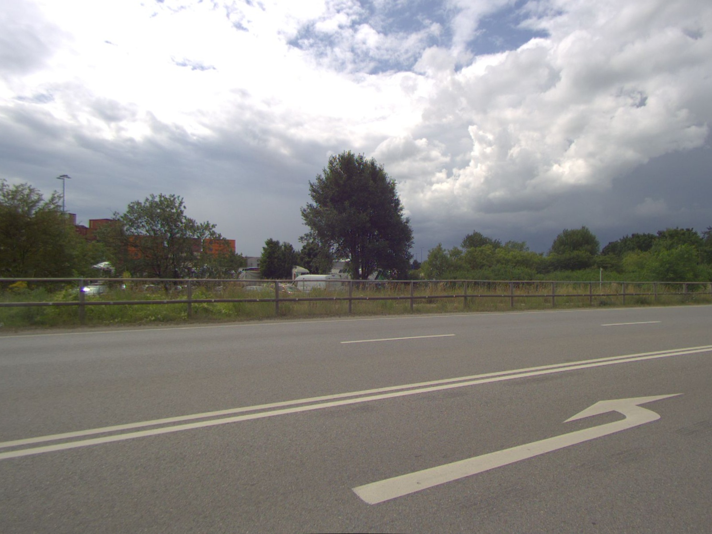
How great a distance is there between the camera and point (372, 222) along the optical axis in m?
40.9

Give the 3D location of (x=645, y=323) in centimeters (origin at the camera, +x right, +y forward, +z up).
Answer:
(868, 1306, -162)

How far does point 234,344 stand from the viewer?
27.1ft

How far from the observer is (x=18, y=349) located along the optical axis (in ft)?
24.8

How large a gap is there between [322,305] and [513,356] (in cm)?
821

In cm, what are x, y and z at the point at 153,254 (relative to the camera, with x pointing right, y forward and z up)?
(-1028, 2228, 63)

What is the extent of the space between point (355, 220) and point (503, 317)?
2613 centimetres

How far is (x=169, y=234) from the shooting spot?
22231 millimetres

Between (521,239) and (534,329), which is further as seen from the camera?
(521,239)

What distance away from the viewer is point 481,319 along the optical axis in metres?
13.1

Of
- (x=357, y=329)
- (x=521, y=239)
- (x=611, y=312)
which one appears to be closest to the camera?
(x=357, y=329)

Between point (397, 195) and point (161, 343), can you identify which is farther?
point (397, 195)

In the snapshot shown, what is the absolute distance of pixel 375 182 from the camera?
1603 inches

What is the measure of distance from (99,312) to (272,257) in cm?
5552

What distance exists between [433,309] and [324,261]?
3003cm

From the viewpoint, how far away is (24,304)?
36.4 ft

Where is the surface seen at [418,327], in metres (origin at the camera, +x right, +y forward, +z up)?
(1.60, 11.15, -1.48)

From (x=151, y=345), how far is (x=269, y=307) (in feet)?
19.4

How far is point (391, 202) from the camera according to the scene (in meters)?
42.2

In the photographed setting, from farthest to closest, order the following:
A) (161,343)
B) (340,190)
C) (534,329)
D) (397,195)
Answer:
(397,195), (340,190), (534,329), (161,343)

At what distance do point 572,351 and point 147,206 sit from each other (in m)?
18.5

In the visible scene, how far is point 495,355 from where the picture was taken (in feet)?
25.3

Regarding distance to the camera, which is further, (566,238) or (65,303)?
(566,238)
